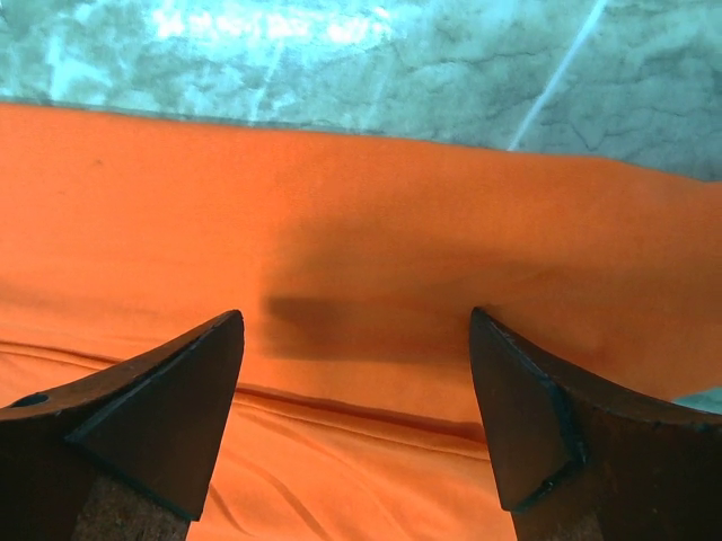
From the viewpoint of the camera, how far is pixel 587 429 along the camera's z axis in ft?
0.223

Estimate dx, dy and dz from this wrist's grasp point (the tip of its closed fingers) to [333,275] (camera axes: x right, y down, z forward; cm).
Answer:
(-0.7, -1.6, 0.5)

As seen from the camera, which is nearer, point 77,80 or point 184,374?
point 184,374

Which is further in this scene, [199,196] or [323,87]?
[199,196]

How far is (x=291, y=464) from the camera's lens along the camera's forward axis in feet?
0.633

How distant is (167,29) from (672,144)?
15.1 cm

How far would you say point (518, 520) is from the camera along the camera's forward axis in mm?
100

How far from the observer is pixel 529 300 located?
14.4 centimetres

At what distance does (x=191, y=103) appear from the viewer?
14.3cm

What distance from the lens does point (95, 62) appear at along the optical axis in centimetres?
14.4

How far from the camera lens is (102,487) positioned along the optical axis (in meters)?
0.072

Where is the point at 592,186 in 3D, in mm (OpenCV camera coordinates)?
(64, -24, 127)

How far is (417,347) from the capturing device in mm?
158

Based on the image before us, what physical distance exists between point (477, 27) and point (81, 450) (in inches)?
5.09

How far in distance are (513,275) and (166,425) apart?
106mm

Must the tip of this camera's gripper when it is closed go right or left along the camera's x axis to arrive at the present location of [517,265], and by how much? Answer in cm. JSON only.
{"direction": "right", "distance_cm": 5.2}

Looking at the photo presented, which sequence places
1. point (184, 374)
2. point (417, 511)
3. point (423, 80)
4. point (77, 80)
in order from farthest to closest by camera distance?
1. point (417, 511)
2. point (77, 80)
3. point (423, 80)
4. point (184, 374)

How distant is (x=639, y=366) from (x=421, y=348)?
2.81 inches

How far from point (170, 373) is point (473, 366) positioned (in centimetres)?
9.0

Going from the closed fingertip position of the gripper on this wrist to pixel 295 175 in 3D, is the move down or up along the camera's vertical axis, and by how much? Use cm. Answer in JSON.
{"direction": "up", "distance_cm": 4.9}

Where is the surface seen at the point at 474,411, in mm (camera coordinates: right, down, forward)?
(39, 53, 164)

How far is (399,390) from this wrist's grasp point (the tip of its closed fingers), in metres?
0.037

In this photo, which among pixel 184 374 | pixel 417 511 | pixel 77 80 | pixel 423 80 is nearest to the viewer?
pixel 184 374

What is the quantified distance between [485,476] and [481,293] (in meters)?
0.079

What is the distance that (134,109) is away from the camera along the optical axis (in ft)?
0.484

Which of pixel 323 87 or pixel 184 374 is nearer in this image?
pixel 184 374

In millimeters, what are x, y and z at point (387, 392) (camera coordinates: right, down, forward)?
(7, 47, 168)
